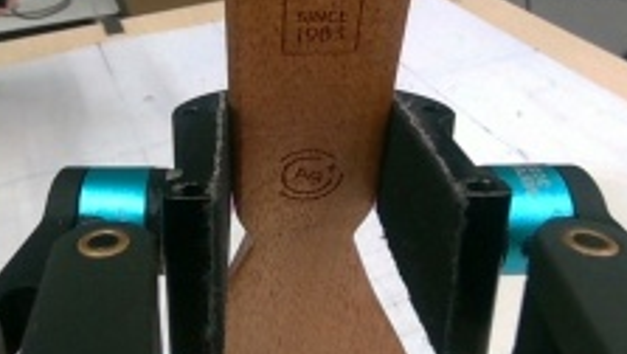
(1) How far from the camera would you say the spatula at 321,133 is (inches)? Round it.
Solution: 4 inches
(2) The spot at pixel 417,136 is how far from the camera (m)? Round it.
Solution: 0.09 meters
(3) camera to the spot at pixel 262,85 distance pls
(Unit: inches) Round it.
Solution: 3 inches
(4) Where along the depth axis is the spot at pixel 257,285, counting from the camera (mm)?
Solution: 105 millimeters
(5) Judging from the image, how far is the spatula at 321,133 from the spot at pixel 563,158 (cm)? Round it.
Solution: 40 centimeters
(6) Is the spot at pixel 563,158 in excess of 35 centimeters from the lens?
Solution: yes
